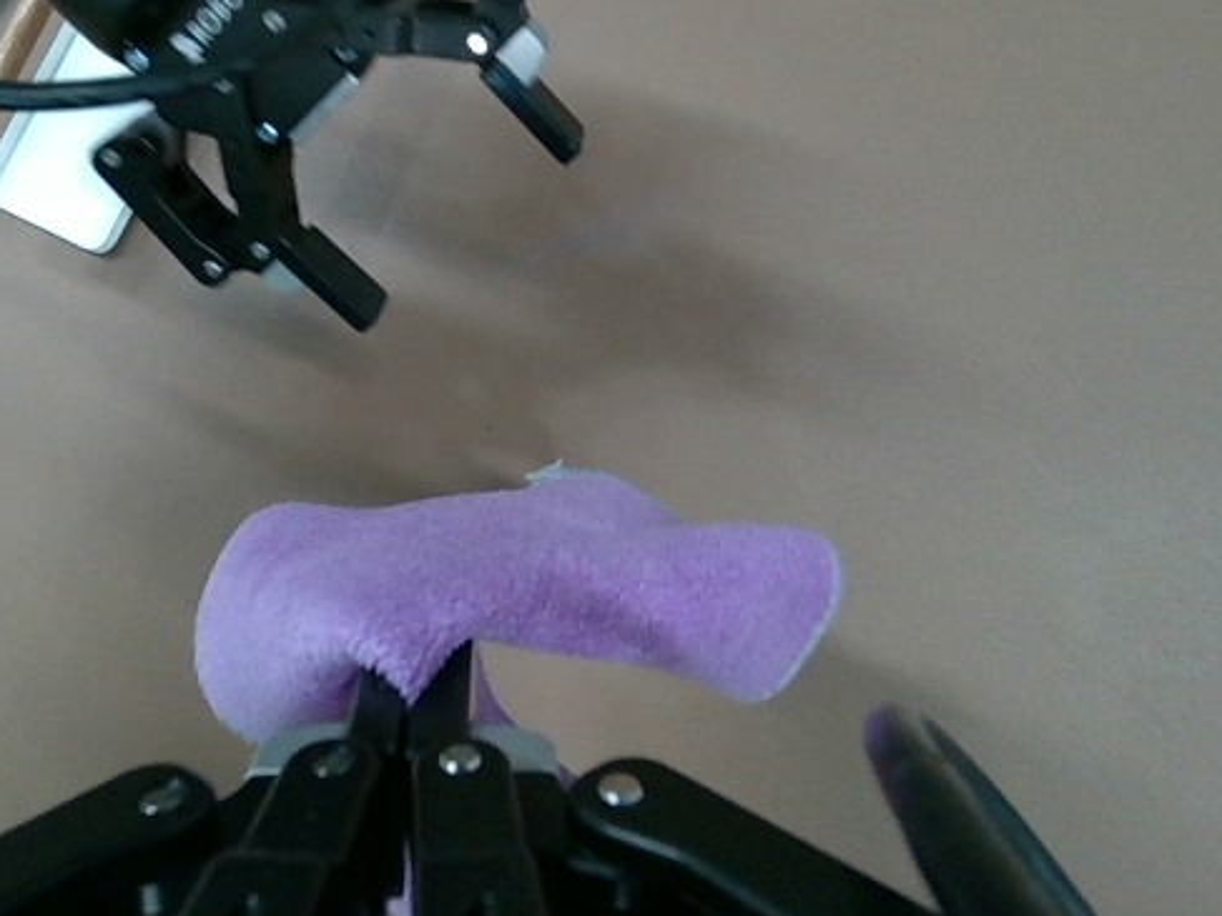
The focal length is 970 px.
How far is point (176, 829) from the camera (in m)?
0.105
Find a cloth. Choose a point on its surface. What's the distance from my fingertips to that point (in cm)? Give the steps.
Where the fingertips would meet: pixel (421, 676), depth ≈ 16.4 cm
Cloth: pixel (570, 563), depth ≈ 16.6 cm
Forward = object depth - fingertip depth = 16.6 - 16.4 = 0.2 cm
Right of the fingertips ≈ 2.5 cm
Down from the fingertips ≈ -1.9 cm
Straight-line distance = √(forward² + right² + down²) = √(0.2² + 2.5² + (-1.9)²) = 3.1 cm
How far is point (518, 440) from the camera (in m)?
0.454
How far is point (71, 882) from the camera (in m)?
0.096
